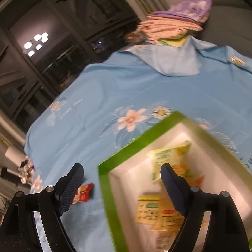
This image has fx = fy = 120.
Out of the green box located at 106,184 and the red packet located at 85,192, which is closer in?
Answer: The green box, by the look of it.
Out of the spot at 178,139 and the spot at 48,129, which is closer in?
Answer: The spot at 178,139, by the look of it.
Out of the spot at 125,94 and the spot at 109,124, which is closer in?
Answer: The spot at 109,124, by the look of it.
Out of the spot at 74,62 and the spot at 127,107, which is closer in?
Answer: The spot at 127,107, by the look of it.
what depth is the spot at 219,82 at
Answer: The spot at 219,82 sits about 310mm away.
